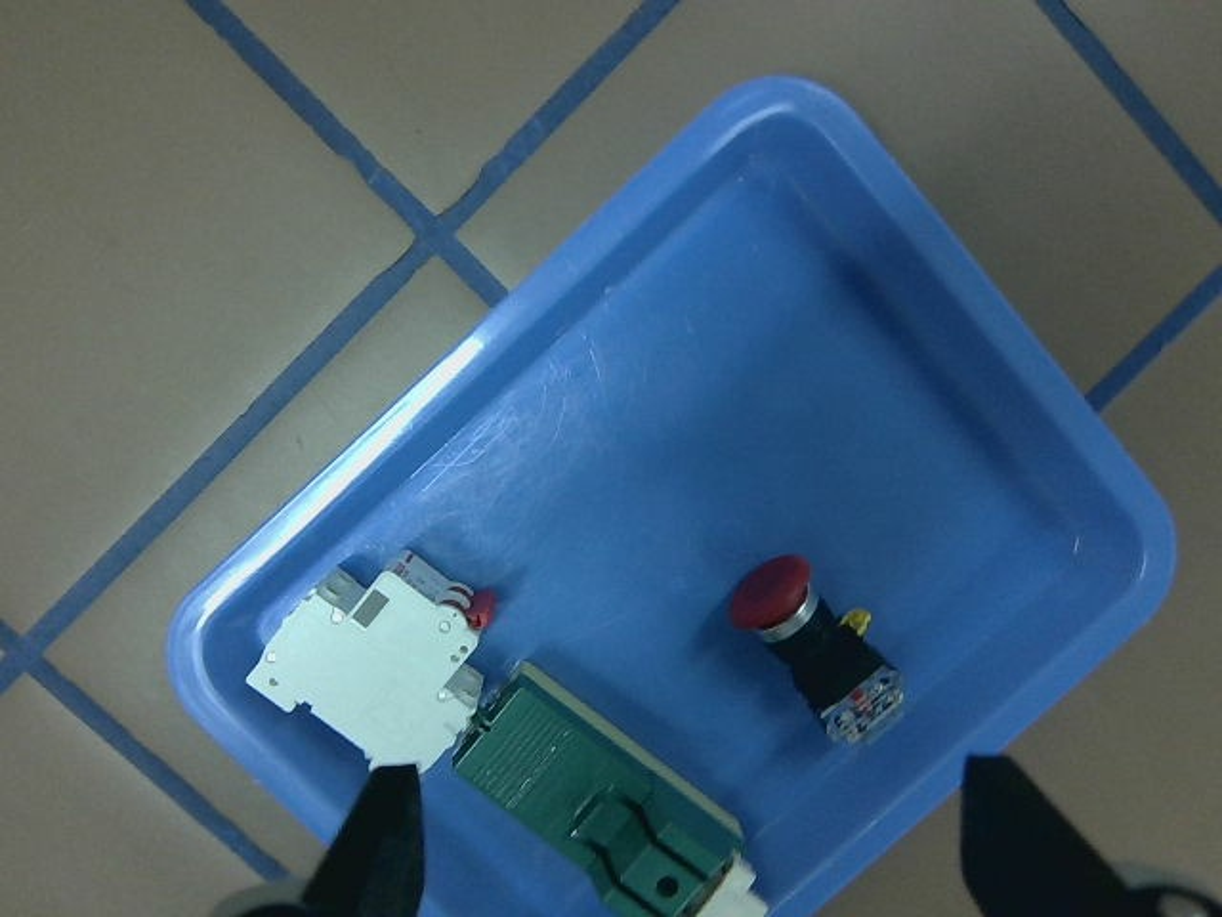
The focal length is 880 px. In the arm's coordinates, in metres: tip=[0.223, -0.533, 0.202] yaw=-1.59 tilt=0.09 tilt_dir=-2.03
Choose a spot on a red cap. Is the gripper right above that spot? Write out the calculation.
Red cap: at (774, 591)
Going straight down, the gripper lands at: (608, 532)
Error right in the picture ≈ 0.063 m
Error up in the picture ≈ -0.019 m
Picture right, in the arm's axes = (cos(yaw), sin(yaw)) = (cos(-1.59), sin(-1.59)) = (-0.019, -1.000)
Picture up, in the arm's axes = (-sin(yaw), cos(yaw)) = (1.000, -0.019)
Move = error right × picture right + error up × picture up = 0.063 × (-0.019, -1.000) + (-0.019) × (1.000, -0.019) = (-0.020, -0.063) m
New position = tip + move = (0.223, -0.533) + (-0.020, -0.063) = (0.203, -0.596) m
Distance to move = √((-0.020)² + (-0.063)²) = 0.066 m
Lined up (within 0.02 m)? 0.066 ≥ 0.02, so no
